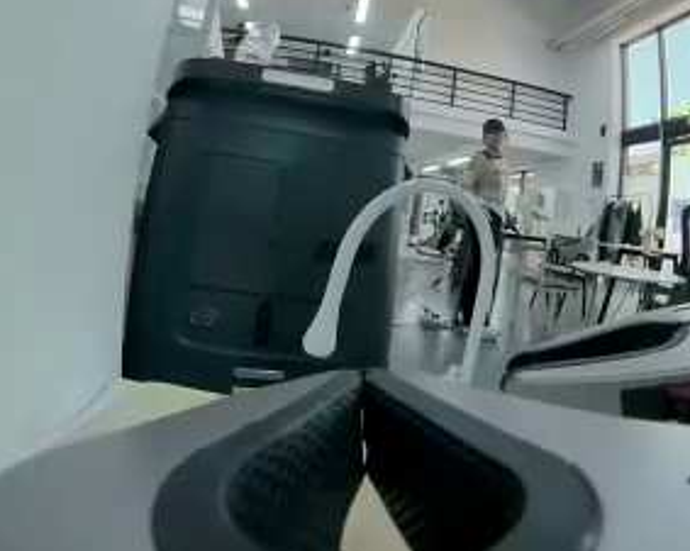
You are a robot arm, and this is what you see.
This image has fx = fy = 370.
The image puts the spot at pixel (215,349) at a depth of 70.1 cm.
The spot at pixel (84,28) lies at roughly 26.6 cm from the camera.
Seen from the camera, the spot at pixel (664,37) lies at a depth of 371.8 cm.
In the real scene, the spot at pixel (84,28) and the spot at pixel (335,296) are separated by 36.4 cm, point to point.
